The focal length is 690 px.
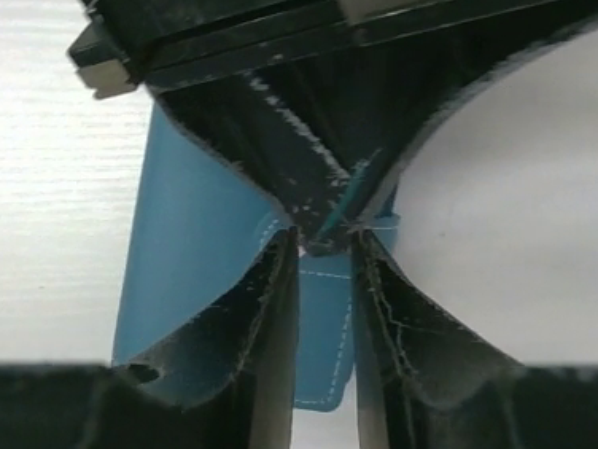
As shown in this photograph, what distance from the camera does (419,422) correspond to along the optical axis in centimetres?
4.4

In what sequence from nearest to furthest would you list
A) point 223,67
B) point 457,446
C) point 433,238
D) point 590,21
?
point 457,446 → point 590,21 → point 223,67 → point 433,238

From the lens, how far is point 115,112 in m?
0.213

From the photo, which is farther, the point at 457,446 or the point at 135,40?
the point at 135,40

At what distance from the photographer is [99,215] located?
0.726 feet

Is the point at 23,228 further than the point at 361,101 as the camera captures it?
Yes

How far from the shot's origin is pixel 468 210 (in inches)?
8.99

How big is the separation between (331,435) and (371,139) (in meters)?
0.130

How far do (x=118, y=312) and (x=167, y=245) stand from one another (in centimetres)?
3.4

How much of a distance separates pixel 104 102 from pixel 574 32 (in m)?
0.148

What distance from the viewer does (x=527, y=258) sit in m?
0.234

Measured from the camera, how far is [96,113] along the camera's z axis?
213mm

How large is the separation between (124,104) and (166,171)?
0.99 inches

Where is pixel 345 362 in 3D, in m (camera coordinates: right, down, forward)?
(0.015, 0.041, 0.212)

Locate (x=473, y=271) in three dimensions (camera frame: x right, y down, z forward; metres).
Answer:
(0.060, 0.016, 0.234)

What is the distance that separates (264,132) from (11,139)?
0.096 m

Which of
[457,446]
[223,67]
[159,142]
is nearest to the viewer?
[457,446]

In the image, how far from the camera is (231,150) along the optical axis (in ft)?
0.526

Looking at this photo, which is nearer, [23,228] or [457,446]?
[457,446]

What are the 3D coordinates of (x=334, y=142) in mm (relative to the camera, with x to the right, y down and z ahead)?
(9, -19, 158)

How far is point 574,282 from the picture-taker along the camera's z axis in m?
0.238

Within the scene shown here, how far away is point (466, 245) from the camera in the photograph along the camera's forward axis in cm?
23.2

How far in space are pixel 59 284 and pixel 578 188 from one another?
0.174 meters
